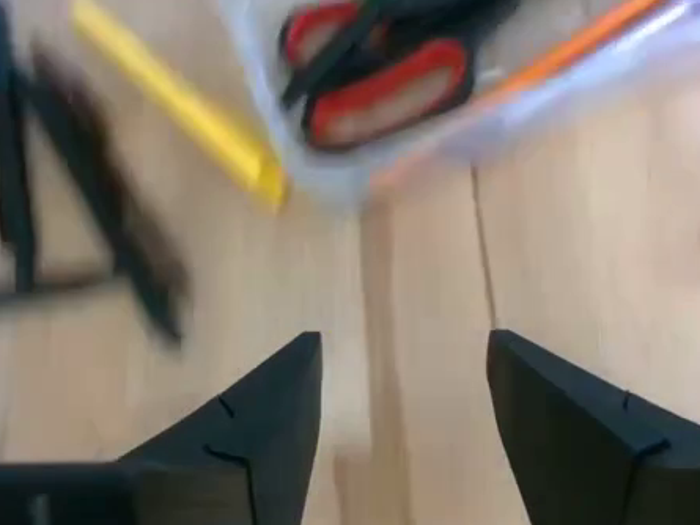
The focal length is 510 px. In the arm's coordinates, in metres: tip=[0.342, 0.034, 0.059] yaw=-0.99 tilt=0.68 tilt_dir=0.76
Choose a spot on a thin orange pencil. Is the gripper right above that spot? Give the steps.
Thin orange pencil: pixel (582, 47)
Spot straight below the gripper: (425, 388)
Offset right in the image ≈ 0.065 m
Offset up in the image ≈ 0.128 m
Image right, in the arm's axes = (cos(yaw), sin(yaw)) = (cos(-0.99), sin(-0.99)) = (0.549, -0.836)
Image up, in the arm's axes = (-sin(yaw), cos(yaw)) = (0.836, 0.549)
Move = offset right × image right + offset up × image up = 0.065 × (0.549, -0.836) + 0.128 × (0.836, 0.549) = (0.143, 0.016) m
New position = tip + move = (0.342, 0.034) + (0.143, 0.016) = (0.485, 0.050) m
Distance to move = √(0.143² + 0.016²) = 0.144 m
Lined up (within 0.02 m)? 0.144 ≥ 0.02, so no
